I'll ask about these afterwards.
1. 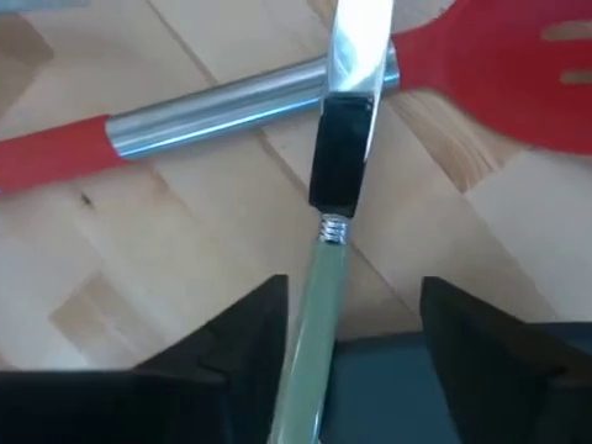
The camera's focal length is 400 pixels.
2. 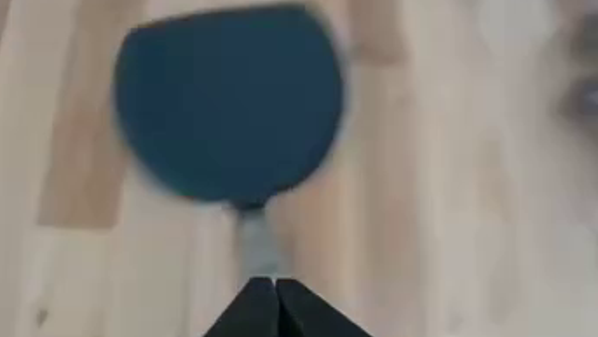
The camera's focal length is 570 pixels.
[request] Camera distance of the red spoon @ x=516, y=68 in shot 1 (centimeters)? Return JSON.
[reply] {"answer_cm": 12.6}
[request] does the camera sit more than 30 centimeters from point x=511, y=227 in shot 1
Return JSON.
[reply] {"answer": false}
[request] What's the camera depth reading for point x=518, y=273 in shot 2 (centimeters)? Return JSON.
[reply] {"answer_cm": 31.7}
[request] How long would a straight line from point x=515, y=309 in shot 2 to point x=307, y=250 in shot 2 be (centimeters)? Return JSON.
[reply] {"answer_cm": 11.1}
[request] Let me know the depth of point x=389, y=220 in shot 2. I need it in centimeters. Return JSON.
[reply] {"answer_cm": 32.2}
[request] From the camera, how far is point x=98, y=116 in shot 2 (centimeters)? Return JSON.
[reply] {"answer_cm": 33.3}
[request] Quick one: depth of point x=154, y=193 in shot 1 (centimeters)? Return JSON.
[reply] {"answer_cm": 17.0}
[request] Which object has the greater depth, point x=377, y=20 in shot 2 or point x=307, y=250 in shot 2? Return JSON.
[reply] {"answer": "point x=377, y=20 in shot 2"}
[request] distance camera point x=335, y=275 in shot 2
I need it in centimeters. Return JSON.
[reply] {"answer_cm": 30.6}
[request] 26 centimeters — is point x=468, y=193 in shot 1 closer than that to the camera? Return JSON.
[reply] {"answer": true}
